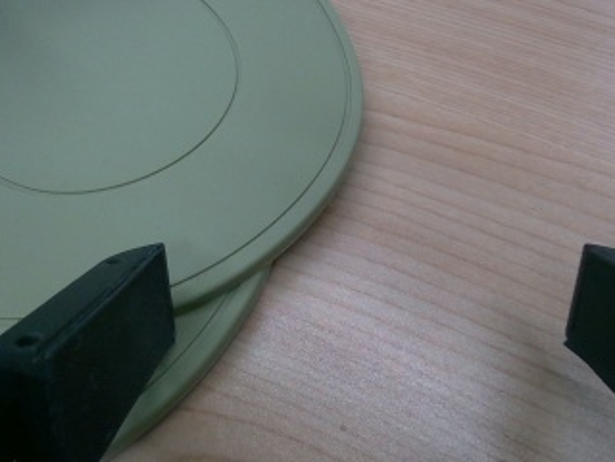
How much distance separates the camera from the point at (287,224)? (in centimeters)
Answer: Approximately 10.1 centimeters
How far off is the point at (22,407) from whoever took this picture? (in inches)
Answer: Approximately 2.2 inches
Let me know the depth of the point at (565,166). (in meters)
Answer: Approximately 0.126 meters
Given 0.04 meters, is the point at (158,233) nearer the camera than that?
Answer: Nope
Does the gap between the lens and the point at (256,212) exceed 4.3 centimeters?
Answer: Yep
